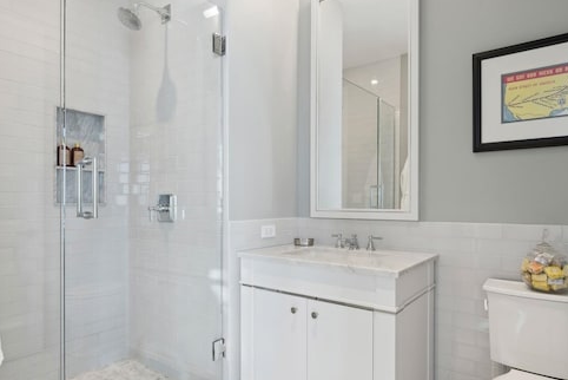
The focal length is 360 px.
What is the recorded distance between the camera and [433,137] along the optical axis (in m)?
1.93

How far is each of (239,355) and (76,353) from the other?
0.92 meters

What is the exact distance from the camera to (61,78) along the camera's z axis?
2253 mm

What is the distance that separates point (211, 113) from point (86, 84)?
0.79 metres

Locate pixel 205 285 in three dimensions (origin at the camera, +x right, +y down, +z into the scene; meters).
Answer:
(-0.46, 0.56, 2.15)

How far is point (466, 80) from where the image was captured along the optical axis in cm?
183

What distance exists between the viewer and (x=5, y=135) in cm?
207

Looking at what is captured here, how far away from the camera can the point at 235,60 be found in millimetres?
2159

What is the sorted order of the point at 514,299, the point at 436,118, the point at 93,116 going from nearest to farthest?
1. the point at 514,299
2. the point at 436,118
3. the point at 93,116

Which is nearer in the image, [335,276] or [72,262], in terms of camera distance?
[335,276]

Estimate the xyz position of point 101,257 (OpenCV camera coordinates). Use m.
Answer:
(-1.10, 0.42, 2.27)

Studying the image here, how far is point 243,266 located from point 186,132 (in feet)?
2.86

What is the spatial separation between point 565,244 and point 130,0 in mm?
2685

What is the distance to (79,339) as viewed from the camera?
213 cm

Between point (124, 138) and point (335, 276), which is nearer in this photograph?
point (335, 276)

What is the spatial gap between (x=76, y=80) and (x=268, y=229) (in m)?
1.44

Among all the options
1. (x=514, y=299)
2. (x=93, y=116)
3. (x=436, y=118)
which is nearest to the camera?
(x=514, y=299)

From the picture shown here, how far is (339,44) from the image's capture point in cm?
237

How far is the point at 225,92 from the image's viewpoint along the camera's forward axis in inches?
83.4

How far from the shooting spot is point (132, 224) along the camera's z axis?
7.59 feet

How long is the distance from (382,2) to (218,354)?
2.26 meters

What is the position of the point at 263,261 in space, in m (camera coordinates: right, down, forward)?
(-0.11, 0.39, 1.94)

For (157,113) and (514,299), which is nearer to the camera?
(514,299)
